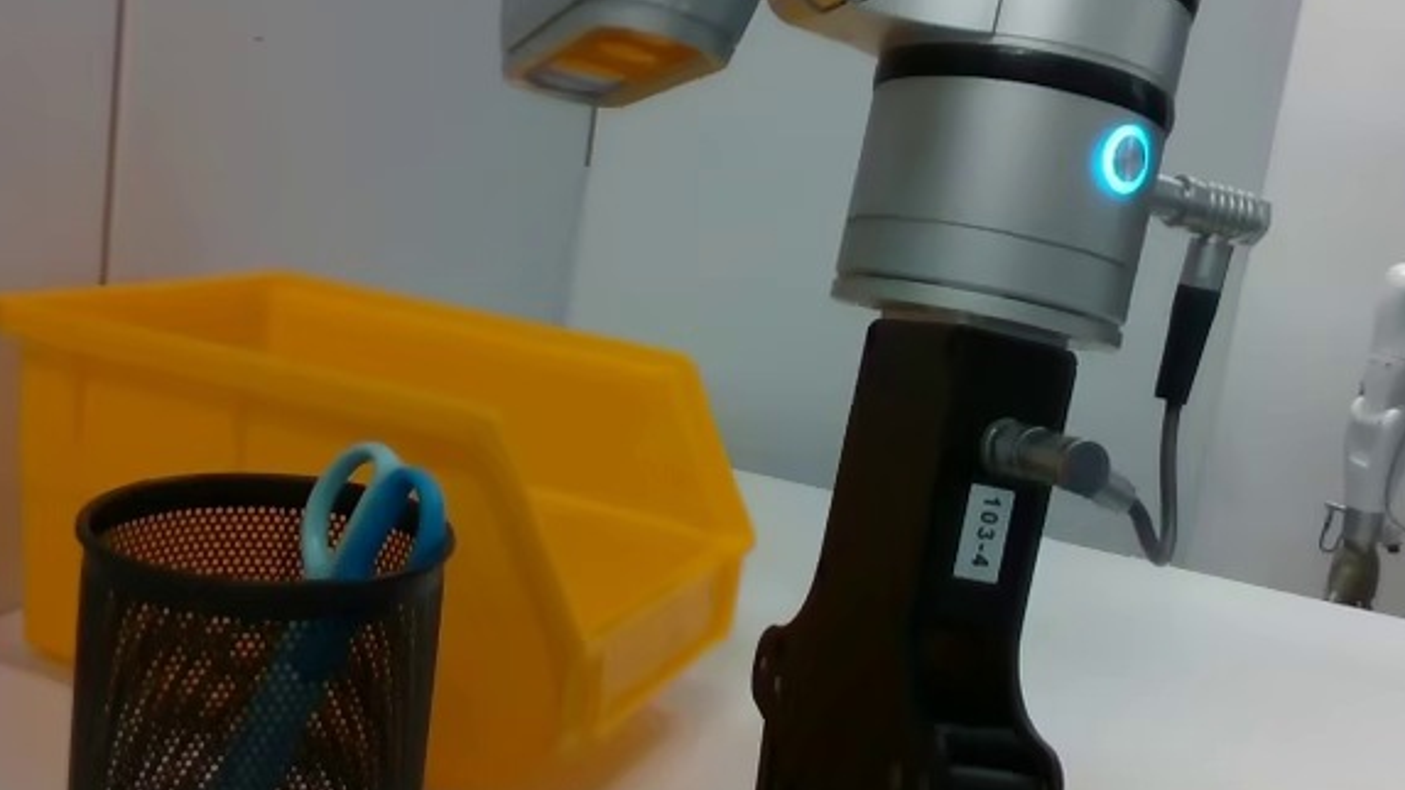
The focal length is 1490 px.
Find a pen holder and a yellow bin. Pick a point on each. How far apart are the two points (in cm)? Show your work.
Pen holder: pixel (199, 599), depth: about 30.5 cm
Yellow bin: pixel (577, 452), depth: about 54.3 cm
Offset across the image: about 6.2 cm
Depth offset = 54.3 - 30.5 = 23.8 cm
Total distance = sqrt(offset across the image^2 + depth offset^2) = sqrt(6.2^2 + 23.8^2) = 24.6 cm
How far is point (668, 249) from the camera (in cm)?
92.3
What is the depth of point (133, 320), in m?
0.518
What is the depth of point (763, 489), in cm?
83.5
